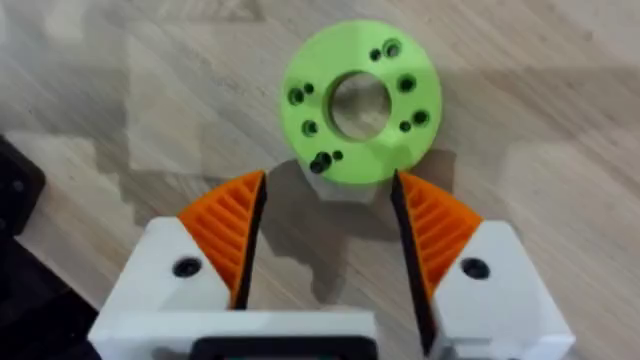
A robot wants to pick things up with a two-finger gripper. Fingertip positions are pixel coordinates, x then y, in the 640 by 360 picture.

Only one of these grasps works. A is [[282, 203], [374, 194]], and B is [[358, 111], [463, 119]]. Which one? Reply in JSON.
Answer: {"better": "B", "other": "slips"}

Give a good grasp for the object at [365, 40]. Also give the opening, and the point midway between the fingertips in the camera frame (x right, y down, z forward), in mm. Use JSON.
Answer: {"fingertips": [[341, 7], [359, 99]], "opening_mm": 51, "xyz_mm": [15, -68, 207]}

